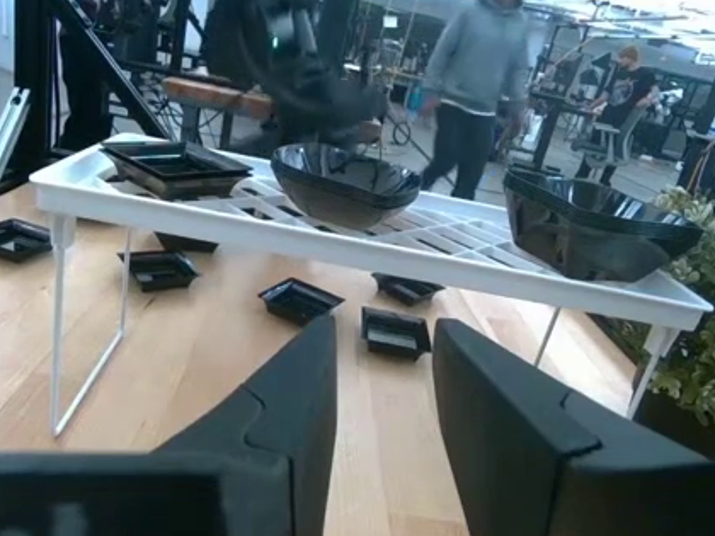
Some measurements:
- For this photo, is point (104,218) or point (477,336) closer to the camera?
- point (477,336)
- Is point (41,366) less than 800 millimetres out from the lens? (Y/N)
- Y
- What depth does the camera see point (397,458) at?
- ~360 millimetres
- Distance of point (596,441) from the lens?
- ~62 millimetres
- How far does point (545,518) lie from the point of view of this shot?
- ~63 millimetres
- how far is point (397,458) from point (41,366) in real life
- ~241 millimetres
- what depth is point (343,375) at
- ~433 millimetres
